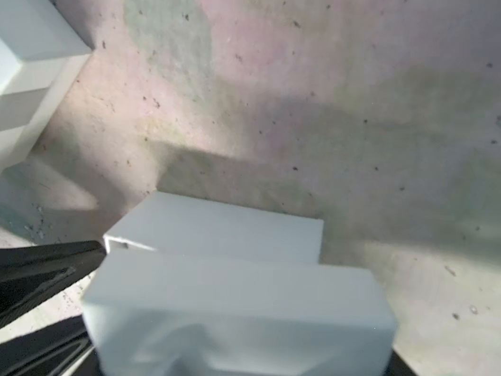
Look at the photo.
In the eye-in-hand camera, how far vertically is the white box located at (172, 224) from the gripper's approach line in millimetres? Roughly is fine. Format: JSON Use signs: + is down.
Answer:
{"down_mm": -12}
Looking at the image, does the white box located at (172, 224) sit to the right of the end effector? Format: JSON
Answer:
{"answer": false}
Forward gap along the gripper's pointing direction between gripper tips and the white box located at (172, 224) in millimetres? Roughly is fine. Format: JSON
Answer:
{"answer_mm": 34}
